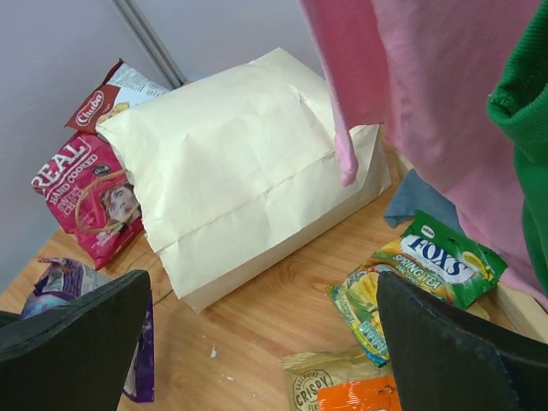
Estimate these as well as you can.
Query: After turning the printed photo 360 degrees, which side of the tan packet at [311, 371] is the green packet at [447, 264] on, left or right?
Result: right
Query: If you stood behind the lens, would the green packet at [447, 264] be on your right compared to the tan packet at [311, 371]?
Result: yes
